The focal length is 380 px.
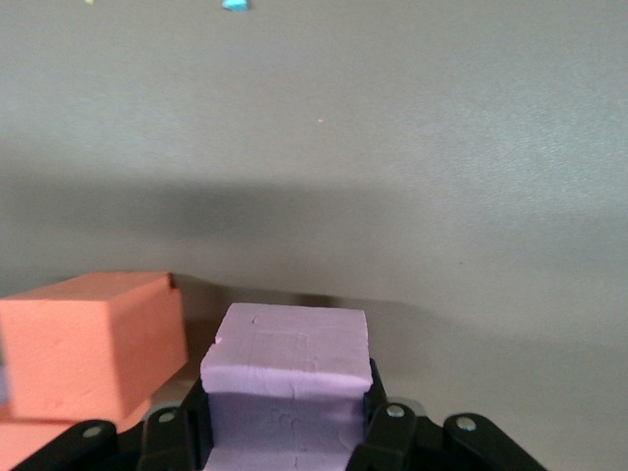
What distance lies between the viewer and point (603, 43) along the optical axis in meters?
0.179

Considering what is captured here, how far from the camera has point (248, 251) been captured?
0.220m

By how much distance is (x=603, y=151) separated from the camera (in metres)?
0.185

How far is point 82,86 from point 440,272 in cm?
23.1

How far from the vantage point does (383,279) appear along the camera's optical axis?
0.691ft

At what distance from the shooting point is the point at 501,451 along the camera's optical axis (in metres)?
0.094

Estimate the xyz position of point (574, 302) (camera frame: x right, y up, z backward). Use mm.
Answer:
(135, -34, -197)

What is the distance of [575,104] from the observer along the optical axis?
0.184 meters

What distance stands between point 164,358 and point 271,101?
156 mm

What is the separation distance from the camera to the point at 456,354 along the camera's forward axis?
21.0 centimetres

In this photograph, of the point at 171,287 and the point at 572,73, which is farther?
the point at 171,287

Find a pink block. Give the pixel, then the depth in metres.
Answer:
[288, 344], 0.139 metres

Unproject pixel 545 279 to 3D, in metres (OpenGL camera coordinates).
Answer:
(0.120, -0.022, -0.198)

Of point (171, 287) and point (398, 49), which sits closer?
point (398, 49)

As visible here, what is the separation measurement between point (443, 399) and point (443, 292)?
0.063m

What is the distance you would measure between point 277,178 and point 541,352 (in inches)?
6.78

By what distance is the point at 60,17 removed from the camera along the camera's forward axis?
21.7cm
